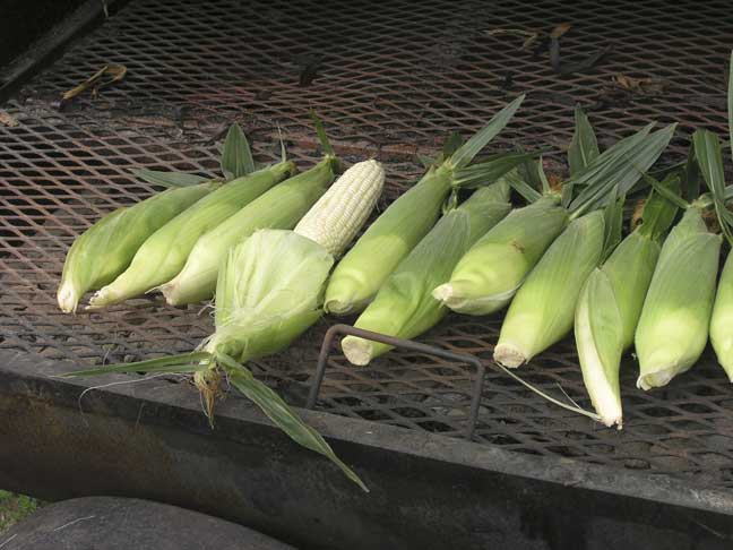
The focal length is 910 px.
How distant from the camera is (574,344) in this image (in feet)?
6.60

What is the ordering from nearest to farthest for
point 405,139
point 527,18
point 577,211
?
point 577,211
point 405,139
point 527,18

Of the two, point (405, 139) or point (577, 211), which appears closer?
point (577, 211)

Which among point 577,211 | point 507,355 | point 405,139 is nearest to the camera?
point 507,355

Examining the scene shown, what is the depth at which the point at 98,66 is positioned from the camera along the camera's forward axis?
3381mm

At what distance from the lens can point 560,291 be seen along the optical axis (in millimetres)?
1944

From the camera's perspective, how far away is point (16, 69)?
328cm

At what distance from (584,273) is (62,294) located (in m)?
1.21

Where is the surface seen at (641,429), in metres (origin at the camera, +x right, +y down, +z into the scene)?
(0.55, 0.31, 1.81)

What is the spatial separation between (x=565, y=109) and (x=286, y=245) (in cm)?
126

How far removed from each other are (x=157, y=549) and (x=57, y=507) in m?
0.31

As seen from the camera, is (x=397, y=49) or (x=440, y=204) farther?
(x=397, y=49)

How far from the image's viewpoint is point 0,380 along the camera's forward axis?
1.93 m

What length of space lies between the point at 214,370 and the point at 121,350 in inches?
17.7

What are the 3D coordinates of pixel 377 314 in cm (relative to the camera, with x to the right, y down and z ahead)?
(2, 8, 192)

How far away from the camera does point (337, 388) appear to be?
194cm

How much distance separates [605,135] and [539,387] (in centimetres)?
112

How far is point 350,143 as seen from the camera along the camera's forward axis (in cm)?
284

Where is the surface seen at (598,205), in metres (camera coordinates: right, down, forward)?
(0.57, -0.17, 2.24)

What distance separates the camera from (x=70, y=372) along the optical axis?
1.86 metres

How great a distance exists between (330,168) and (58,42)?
150 centimetres

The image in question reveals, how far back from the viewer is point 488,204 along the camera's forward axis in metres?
2.26

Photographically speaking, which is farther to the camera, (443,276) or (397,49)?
(397,49)
